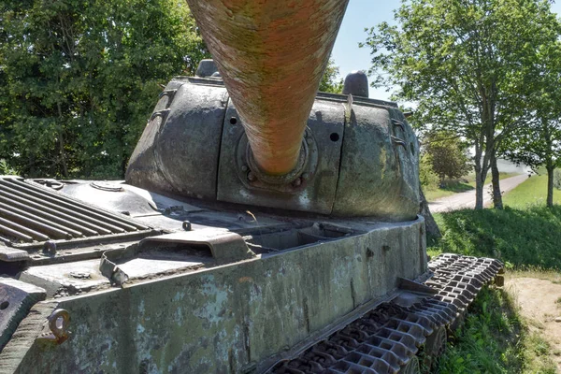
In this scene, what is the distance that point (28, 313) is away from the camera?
7.14ft

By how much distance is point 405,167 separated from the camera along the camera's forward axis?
19.2 feet

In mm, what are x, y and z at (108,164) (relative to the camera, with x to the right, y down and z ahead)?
(-5823, -777, 17438)

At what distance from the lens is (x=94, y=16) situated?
17172 mm

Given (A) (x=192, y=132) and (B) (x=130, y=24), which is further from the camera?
(B) (x=130, y=24)

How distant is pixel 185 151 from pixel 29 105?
1497cm

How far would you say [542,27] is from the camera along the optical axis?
18.1m

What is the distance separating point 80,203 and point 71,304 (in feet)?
5.97

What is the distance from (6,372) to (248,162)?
10.5 feet

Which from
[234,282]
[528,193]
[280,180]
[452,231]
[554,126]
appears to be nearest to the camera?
[234,282]

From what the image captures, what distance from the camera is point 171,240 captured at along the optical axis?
123 inches

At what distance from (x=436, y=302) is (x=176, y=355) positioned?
12.4 ft

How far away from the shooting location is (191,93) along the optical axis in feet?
18.8

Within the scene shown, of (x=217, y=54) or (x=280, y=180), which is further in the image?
(x=280, y=180)

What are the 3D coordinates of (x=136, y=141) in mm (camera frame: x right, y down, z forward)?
(-4846, -1521, 17234)

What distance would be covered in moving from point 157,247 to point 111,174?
1452cm

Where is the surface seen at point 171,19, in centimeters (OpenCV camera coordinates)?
(-434, -668, 2045)

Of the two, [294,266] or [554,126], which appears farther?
[554,126]

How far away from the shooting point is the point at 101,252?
3.03 metres

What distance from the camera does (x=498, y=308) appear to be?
893cm

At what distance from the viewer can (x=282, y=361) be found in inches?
134

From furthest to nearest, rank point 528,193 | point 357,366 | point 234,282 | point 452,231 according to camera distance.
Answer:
point 528,193, point 452,231, point 357,366, point 234,282

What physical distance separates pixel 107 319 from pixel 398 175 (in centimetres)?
397
